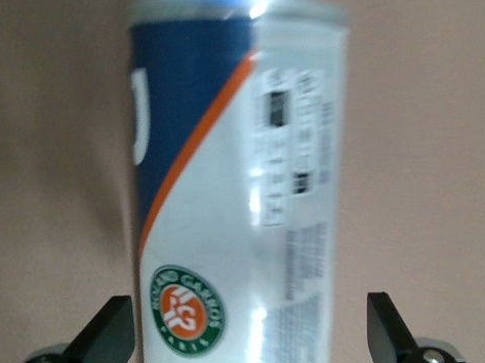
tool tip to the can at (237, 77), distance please 3.8 inches, roughly.
